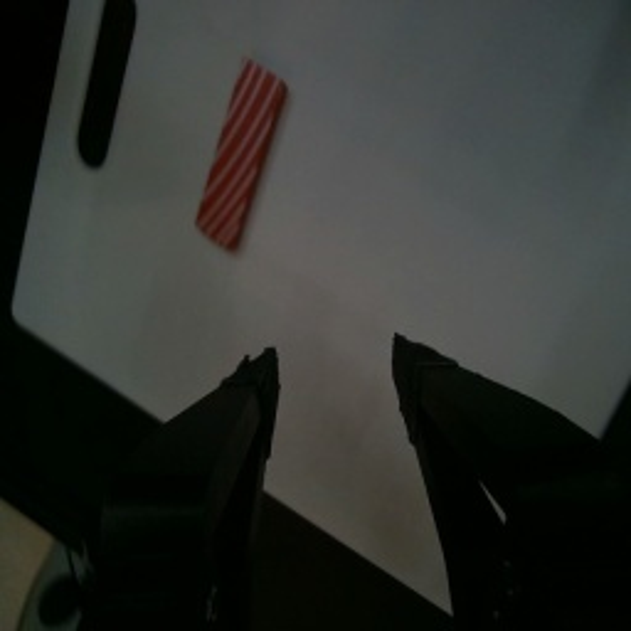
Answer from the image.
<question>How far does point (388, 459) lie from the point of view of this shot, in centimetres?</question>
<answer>24.4 cm</answer>
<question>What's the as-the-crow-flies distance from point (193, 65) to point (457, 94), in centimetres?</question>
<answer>15.4 cm</answer>
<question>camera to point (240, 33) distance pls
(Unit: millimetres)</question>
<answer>224 mm</answer>
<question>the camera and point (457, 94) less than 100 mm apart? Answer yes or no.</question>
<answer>No</answer>
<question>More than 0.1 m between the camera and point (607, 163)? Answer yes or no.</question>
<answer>Yes</answer>
